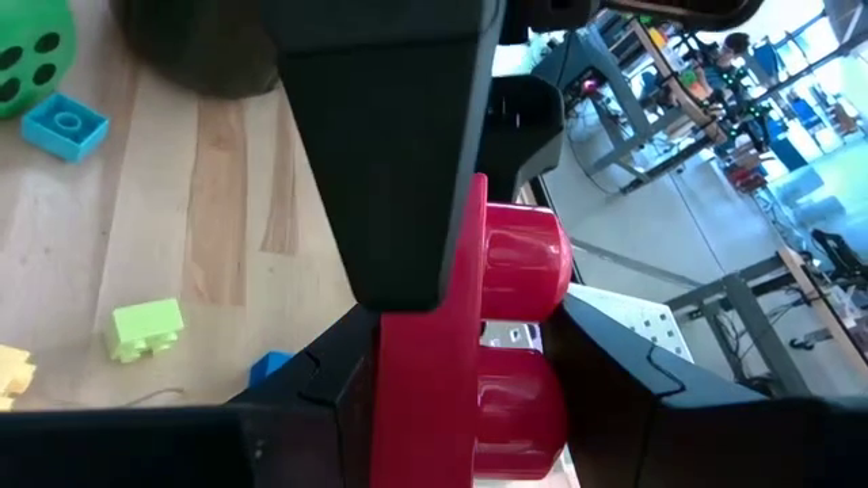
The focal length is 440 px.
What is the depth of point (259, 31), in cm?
33.5
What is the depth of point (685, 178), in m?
4.388
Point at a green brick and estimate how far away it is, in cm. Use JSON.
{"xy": [145, 327], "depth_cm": 24.2}
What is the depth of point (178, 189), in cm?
32.9
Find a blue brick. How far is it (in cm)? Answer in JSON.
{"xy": [64, 128], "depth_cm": 27.5}
